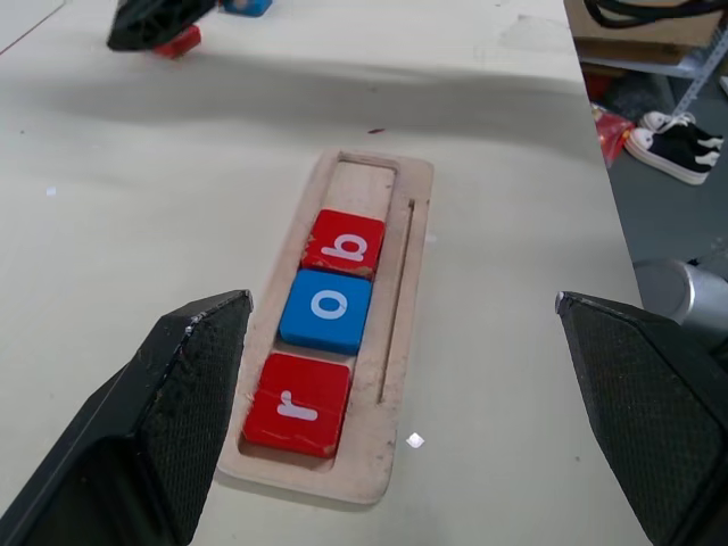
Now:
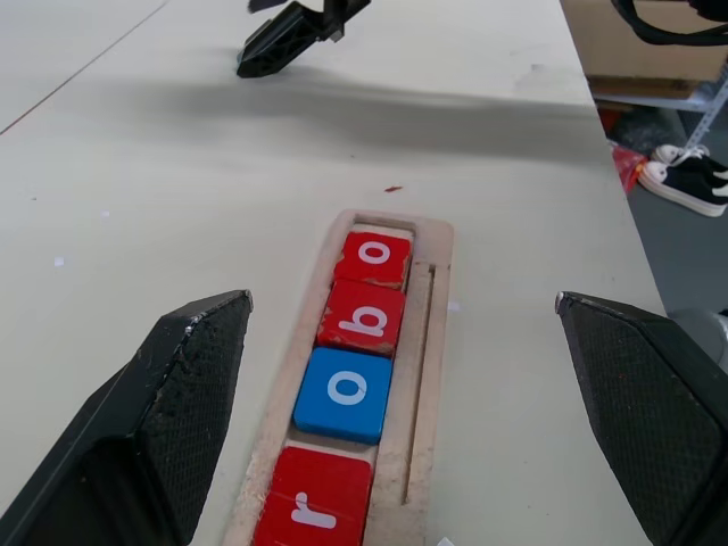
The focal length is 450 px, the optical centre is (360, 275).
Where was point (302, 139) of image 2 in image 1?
[288, 82]
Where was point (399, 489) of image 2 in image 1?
[375, 391]
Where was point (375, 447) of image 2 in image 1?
[355, 355]
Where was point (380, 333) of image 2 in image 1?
[360, 258]
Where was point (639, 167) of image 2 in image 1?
[626, 133]
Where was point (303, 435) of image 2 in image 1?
[287, 344]
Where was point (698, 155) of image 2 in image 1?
[685, 122]
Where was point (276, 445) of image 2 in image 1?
[263, 353]
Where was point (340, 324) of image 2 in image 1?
[323, 250]
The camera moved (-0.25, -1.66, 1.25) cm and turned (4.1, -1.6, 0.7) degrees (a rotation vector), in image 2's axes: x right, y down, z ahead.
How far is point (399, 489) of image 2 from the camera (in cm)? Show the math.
Match in image 1: (375, 391)
Lens distortion: small
Without the rotation = (375, 391) rotated by (-4.1, 1.6, -0.7) degrees = (390, 426)
Disparity in y = 426 - 489 = -63 px
Pixels from centre = 426 - 275 = 151 px
Depth = (focal length * move down - pixels from centre * move ahead) / disparity = (450 * (-1.66) - 151 * 1.25) / (-63) = (-747 - 188.75) / (-63) = -935.75 / (-63) = 14.9 cm
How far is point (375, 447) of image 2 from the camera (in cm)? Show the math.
Match in image 1: (355, 355)
Lens distortion: small
Without the rotation = (355, 355) rotated by (-4.1, 1.6, -0.7) degrees = (369, 389)
Disparity in y = 389 - 447 = -58 px
Pixels from centre = 389 - 275 = 114 px
Depth = (focal length * move down - pixels from centre * move ahead) / disparity = (450 * (-1.66) - 114 * 1.25) / (-58) = (-747 - 142.5) / (-58) = -889.5 / (-58) = 15.3 cm
